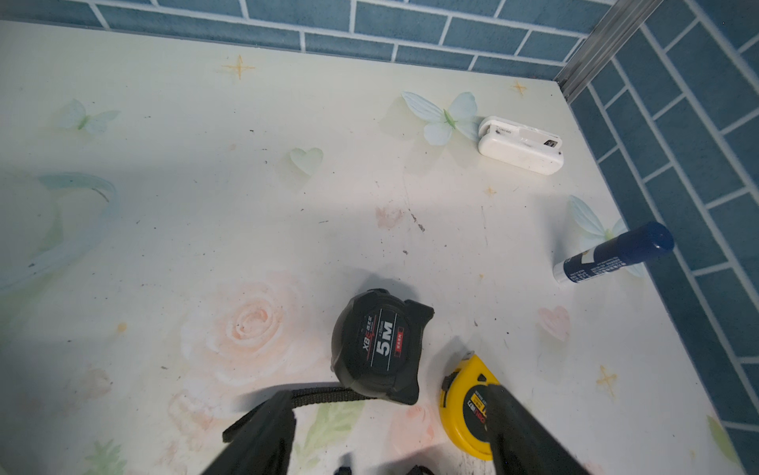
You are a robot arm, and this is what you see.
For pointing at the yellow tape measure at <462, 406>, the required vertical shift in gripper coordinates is down.
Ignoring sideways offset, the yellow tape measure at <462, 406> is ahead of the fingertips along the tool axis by 6.6 centimetres.
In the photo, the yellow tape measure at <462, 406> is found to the right of the gripper.
